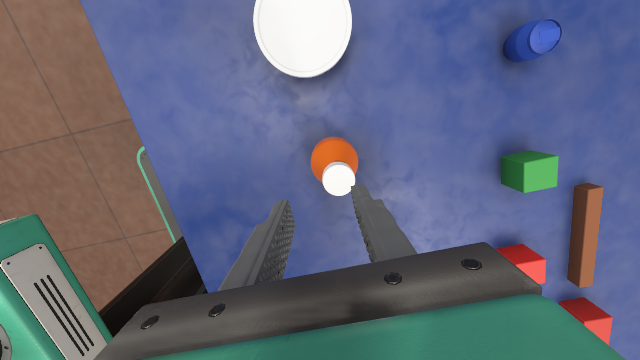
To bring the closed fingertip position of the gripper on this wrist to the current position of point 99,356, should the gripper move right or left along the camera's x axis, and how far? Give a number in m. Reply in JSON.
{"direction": "left", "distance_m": 0.059}

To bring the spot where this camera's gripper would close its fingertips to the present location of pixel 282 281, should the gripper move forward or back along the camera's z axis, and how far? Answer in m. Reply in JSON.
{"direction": "back", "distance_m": 0.112}

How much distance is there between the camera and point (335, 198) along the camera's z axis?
0.377 metres

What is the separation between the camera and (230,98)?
33.6cm

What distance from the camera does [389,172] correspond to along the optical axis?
36.5 cm

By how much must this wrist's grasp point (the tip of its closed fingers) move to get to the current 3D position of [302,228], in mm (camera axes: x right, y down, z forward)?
(-31, 60, 208)

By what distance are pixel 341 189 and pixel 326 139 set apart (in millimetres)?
106

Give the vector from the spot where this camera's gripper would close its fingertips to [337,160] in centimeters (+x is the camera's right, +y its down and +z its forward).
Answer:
(1.8, -4.3, 8.6)

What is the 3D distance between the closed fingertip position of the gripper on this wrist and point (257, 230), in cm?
6.0

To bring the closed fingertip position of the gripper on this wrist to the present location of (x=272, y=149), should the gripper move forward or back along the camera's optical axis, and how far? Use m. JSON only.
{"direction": "forward", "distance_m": 0.171}

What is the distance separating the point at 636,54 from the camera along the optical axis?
317 millimetres

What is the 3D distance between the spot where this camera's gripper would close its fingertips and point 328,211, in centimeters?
20.2

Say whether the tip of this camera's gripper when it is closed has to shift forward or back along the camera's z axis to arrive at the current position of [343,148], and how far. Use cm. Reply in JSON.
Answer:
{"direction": "forward", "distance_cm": 11.2}

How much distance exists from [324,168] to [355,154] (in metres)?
0.071

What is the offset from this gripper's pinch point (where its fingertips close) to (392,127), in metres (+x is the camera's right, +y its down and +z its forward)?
(0.105, -0.098, 0.161)

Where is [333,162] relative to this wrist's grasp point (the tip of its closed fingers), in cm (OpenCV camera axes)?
(1.3, -4.0, 6.7)

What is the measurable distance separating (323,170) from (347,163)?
34 mm

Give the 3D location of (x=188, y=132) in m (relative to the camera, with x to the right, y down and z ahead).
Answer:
(-0.195, -0.070, 0.349)

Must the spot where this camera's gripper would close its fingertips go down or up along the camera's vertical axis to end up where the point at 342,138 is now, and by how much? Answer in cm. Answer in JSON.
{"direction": "up", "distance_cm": 8.1}

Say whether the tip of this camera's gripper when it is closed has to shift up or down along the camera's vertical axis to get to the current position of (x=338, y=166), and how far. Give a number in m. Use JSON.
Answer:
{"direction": "up", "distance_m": 0.034}
